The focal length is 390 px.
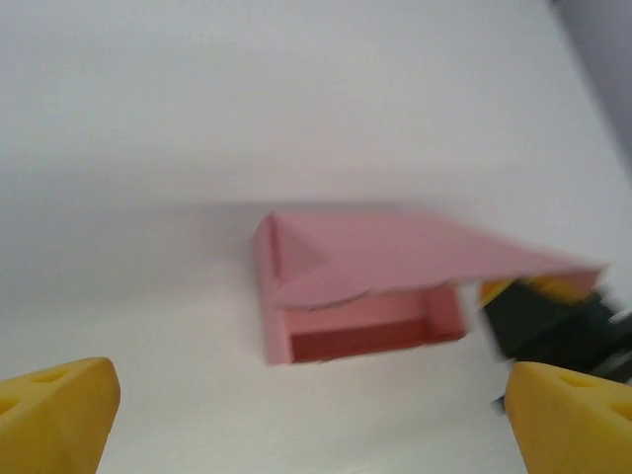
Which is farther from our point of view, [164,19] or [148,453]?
[164,19]

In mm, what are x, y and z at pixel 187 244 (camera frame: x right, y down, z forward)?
(-91, 5, 282)

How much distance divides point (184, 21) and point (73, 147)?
154mm

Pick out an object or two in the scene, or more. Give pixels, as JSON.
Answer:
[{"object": "box", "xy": [395, 259]}]

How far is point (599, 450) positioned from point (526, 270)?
0.155m

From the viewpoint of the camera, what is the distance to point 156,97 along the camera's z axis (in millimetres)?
308

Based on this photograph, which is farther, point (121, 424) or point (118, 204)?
point (118, 204)

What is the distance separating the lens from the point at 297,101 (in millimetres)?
360

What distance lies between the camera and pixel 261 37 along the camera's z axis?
1.202ft

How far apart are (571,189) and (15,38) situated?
1.907 ft

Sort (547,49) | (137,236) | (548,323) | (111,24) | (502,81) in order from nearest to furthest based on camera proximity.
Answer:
(548,323) < (137,236) < (111,24) < (502,81) < (547,49)

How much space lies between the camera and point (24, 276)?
238 mm

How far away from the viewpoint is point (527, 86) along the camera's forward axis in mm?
510

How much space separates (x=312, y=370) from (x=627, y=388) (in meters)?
0.227

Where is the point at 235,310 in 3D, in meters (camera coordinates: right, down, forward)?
(-0.056, 0.053, 0.281)

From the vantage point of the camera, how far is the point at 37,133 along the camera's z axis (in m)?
0.266

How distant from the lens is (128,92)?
30.0cm

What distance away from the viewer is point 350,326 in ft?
1.010
